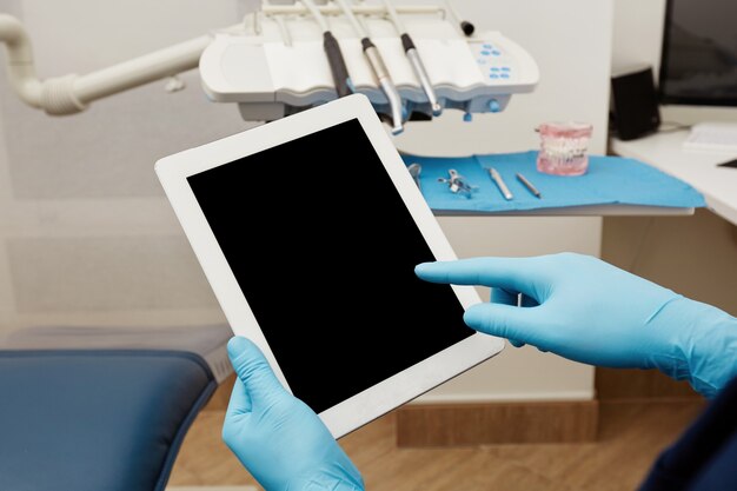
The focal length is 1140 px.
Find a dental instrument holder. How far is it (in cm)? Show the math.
Pixel: (310, 83)
Edges: (201, 64), (538, 71)
Span in pixels = sqrt((538 - 201)^2 + (71 - 64)^2) = 337 px
True span: about 48.6 cm
Distance = focal length * true span / span in pixels = 1140 * 48.6 / 337 = 164.4 cm
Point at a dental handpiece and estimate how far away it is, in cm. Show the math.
Pixel: (385, 84)
Edges: (366, 38), (403, 130)
Span in pixels = sqrt((403 - 366)^2 + (130 - 38)^2) = 99 px
True span: about 13.6 cm
Distance = focal length * true span / span in pixels = 1140 * 13.6 / 99 = 156.6 cm
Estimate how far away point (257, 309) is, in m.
1.257
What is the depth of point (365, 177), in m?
1.360
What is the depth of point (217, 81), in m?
1.567
